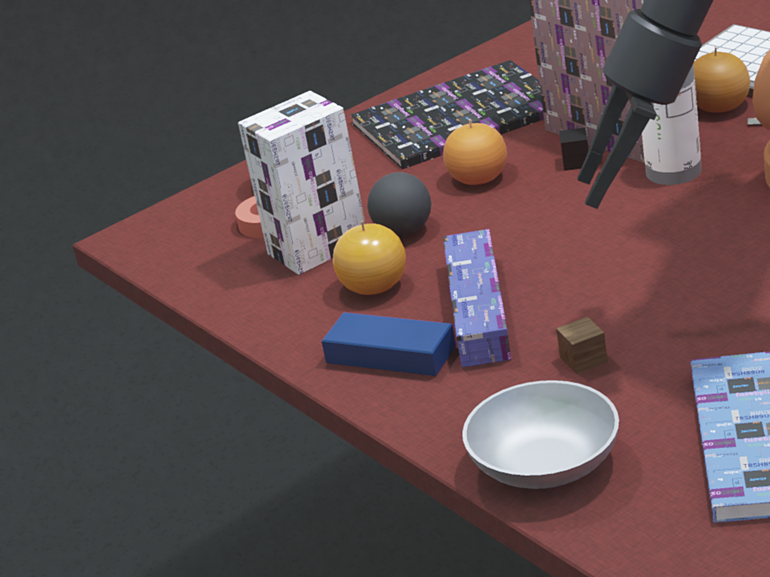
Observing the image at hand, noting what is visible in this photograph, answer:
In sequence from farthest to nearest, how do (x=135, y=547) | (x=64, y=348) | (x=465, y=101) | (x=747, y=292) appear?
(x=64, y=348)
(x=135, y=547)
(x=465, y=101)
(x=747, y=292)

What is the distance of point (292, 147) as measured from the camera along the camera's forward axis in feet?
5.842

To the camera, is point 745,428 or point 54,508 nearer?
point 745,428

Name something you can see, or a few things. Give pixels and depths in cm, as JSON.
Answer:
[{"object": "box", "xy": [476, 299], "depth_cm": 168.4}, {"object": "bowl", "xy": [541, 433], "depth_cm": 154.4}]

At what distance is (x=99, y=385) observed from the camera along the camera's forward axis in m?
2.981

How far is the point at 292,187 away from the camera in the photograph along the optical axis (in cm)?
179.8

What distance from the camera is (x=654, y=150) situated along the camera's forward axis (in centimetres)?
186.4

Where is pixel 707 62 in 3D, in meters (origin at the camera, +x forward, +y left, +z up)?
(1.966, -0.350, 0.246)

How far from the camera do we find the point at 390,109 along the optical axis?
2109 mm

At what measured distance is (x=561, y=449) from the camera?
152.2cm

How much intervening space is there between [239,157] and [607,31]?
1816 mm

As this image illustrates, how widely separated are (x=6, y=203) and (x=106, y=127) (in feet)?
1.082

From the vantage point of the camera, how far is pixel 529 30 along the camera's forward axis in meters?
2.262

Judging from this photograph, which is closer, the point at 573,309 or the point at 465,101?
the point at 573,309

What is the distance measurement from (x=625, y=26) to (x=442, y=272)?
0.372 metres

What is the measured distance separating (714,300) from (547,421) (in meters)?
0.238

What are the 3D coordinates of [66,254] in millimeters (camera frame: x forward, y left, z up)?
(3384, 595, 64)

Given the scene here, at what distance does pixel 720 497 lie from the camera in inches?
55.80
